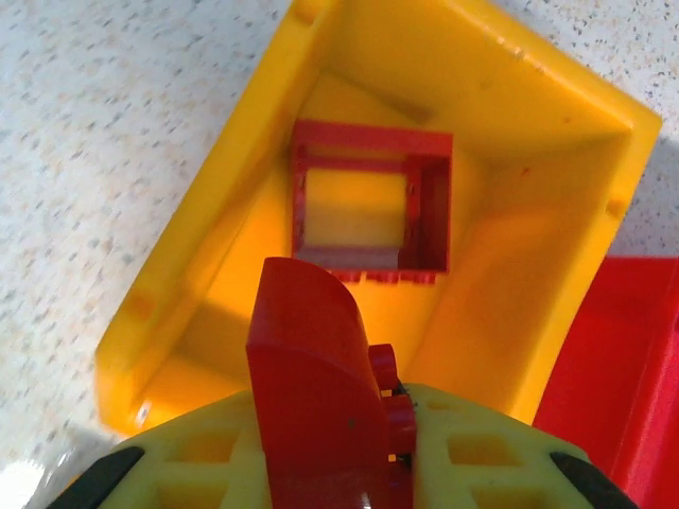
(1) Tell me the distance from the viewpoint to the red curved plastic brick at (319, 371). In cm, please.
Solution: 5.8 cm
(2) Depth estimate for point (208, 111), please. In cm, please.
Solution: 18.1 cm
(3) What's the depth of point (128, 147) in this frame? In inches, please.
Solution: 6.9 in
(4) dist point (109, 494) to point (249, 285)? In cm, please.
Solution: 13.1 cm
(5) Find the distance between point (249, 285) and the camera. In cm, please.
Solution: 18.1 cm
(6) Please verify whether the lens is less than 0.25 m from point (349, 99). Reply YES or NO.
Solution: YES
